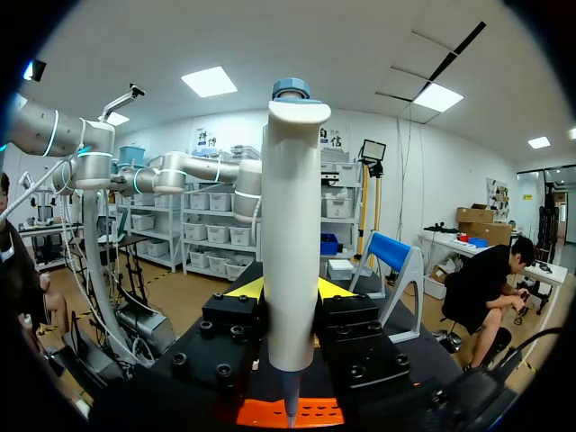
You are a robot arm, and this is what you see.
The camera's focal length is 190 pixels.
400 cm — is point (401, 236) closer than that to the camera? yes
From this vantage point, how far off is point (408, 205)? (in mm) About 2588 mm from the camera.
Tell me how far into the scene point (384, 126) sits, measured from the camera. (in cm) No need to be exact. Its depth is about 259 cm.
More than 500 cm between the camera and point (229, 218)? no
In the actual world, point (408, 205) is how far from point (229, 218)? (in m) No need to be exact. 2.76 m or so.
